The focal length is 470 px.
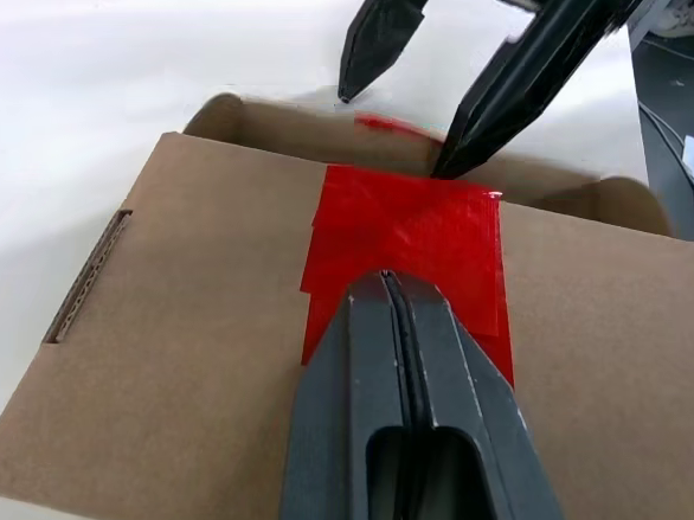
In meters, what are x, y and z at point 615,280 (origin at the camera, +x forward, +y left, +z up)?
(0.114, -0.067, -0.005)

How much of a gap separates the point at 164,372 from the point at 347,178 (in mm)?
67

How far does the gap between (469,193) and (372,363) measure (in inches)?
3.00

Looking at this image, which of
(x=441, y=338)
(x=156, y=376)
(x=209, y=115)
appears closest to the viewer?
(x=441, y=338)

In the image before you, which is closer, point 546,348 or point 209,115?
point 546,348

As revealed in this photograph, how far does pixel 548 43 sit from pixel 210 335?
0.377 feet

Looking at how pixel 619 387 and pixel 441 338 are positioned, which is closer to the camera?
pixel 441 338

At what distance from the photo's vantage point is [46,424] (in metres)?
0.085

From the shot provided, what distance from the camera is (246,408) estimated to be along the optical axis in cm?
8.9

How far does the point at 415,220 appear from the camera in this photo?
4.65 inches

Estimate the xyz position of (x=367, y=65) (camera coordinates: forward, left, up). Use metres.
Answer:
(0.181, -0.008, 0.076)

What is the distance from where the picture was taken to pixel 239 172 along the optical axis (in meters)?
0.125

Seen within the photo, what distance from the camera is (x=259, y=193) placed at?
0.398ft

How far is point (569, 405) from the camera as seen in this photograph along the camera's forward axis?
0.311 feet

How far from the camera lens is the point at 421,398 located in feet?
0.196

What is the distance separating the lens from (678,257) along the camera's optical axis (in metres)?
0.122

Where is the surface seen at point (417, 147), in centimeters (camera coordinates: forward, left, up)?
(15.6, -2.4, 3.8)

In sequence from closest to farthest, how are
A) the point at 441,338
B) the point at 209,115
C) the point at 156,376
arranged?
1. the point at 441,338
2. the point at 156,376
3. the point at 209,115

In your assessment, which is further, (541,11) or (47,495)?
(541,11)

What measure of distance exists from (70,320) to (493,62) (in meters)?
0.127

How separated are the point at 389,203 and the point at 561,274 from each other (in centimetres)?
4.7

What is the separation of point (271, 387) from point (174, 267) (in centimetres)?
3.8

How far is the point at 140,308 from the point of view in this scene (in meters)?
0.100
